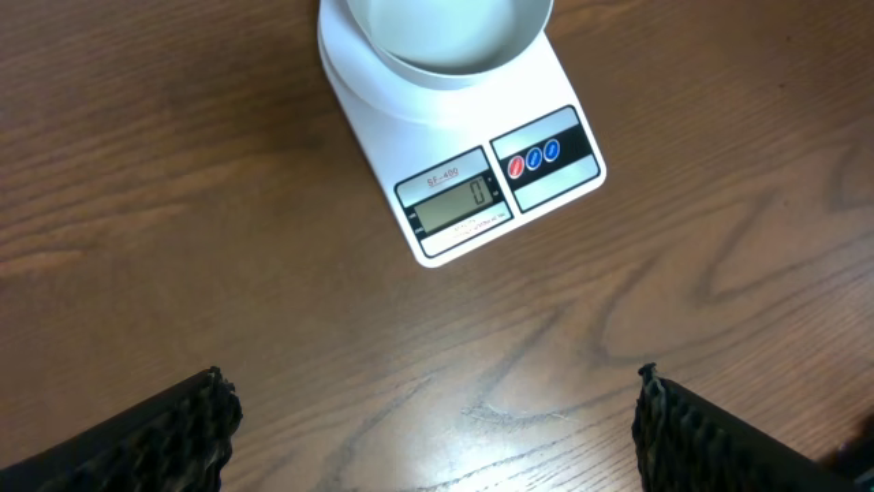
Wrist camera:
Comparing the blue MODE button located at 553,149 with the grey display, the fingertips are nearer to the grey display.
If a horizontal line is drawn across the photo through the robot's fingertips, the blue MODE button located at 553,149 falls above it.
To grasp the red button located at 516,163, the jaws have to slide right.
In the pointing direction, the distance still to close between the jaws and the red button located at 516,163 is 23.1 centimetres.
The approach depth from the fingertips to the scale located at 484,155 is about 23.1 centimetres.
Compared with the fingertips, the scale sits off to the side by 3.0 centimetres right.
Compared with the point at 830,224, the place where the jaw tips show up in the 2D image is lower.
